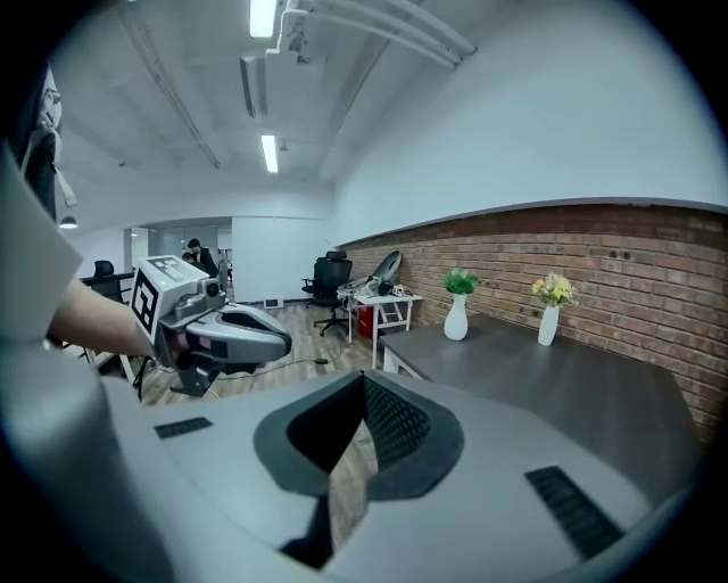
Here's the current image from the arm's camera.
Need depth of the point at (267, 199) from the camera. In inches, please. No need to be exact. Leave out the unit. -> 140
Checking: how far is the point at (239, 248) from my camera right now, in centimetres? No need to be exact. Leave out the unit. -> 346
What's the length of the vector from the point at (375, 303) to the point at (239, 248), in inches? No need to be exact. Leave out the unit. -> 149
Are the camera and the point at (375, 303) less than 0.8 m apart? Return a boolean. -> False
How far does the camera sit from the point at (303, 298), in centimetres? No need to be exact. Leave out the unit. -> 418
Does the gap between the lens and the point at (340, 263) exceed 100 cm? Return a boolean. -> True
